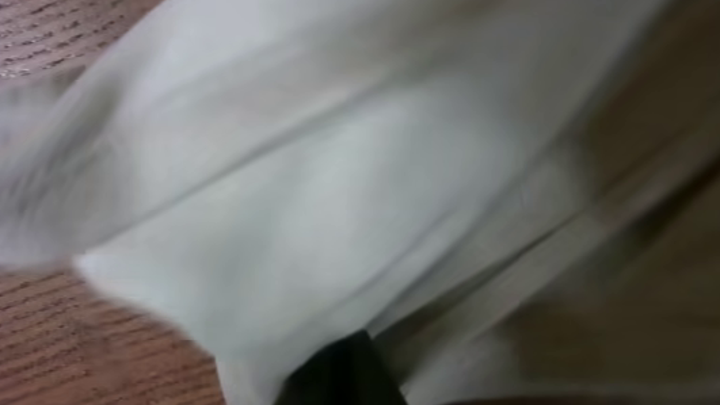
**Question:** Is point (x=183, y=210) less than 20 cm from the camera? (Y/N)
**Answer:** Y

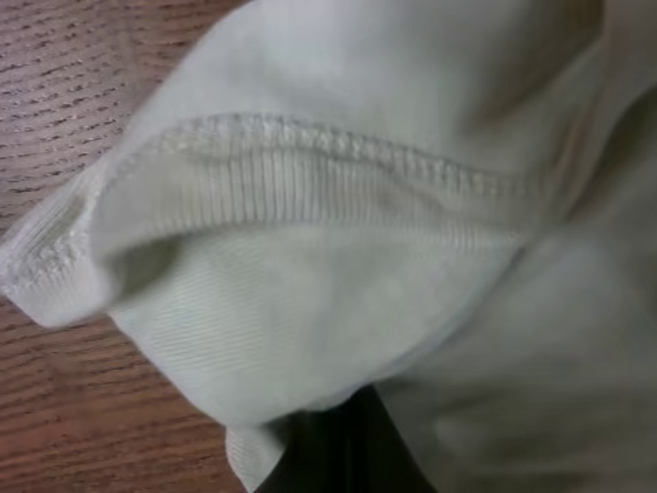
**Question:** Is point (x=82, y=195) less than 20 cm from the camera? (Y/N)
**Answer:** Y

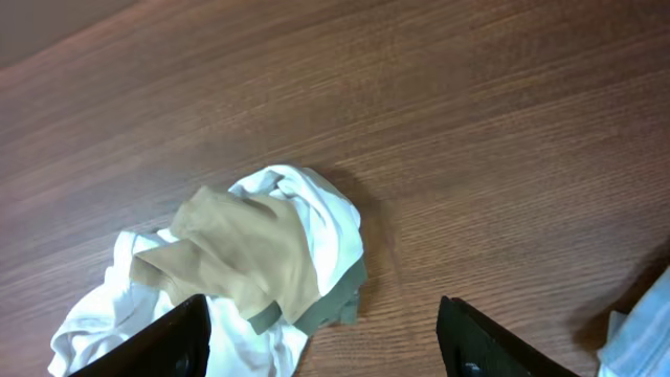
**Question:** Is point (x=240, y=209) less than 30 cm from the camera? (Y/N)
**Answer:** Y

